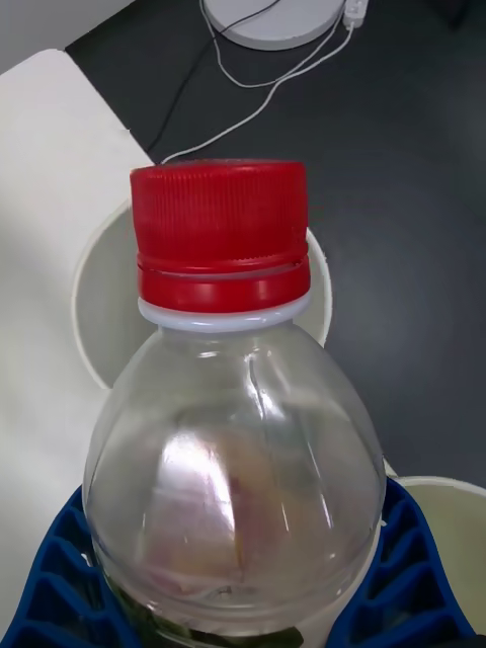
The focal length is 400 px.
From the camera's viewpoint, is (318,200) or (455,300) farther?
(318,200)

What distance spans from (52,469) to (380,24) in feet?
6.184

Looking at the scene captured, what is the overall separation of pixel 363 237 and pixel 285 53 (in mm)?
825

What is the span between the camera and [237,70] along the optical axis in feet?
4.984

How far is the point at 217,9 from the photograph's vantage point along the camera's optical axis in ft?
5.040

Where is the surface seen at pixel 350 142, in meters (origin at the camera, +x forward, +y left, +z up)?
(1.414, -0.400, 0.661)

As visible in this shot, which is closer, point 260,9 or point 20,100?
point 20,100

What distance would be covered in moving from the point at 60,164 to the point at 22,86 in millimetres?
169

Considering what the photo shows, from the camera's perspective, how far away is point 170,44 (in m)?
1.567

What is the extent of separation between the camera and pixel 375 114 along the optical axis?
1437mm

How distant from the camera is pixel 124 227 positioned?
0.347 m

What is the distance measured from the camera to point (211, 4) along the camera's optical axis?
154.4 centimetres

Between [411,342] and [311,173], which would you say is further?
[311,173]

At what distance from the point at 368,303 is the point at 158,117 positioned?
1034mm

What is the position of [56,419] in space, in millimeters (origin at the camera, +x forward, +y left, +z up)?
(530, 245, -124)

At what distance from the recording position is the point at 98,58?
1569 millimetres

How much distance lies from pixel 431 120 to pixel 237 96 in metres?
0.716

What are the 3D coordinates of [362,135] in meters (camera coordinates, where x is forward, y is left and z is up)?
(1.418, -0.445, 0.690)

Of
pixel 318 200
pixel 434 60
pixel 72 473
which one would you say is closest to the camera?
pixel 72 473

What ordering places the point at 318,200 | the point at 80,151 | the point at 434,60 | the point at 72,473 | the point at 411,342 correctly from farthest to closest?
the point at 434,60
the point at 318,200
the point at 411,342
the point at 80,151
the point at 72,473

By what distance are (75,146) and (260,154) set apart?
3.070 ft

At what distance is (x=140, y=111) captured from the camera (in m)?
1.501

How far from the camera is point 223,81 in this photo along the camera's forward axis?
1.510m
